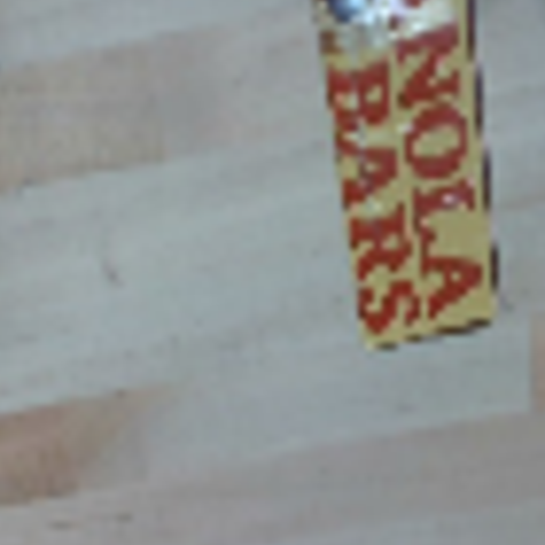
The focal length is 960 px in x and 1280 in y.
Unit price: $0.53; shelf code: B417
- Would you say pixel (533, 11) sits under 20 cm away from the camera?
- nope
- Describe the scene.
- A yellow package with red lettering lies on a pale wooden surface, partly cut off by the top edge of the photo. The visible text reads "NOLA BARS". The rest of the surface is empty, and the image is blurry.
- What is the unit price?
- $0.53
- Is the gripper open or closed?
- Can't tell; no gripper is visible.
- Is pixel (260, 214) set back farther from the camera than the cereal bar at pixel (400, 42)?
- yep
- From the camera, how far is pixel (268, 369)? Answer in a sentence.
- The distance between the camera and pixel (268, 369) comes out to 40.7 cm.
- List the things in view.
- Yellow package with red lettering, wooden surface
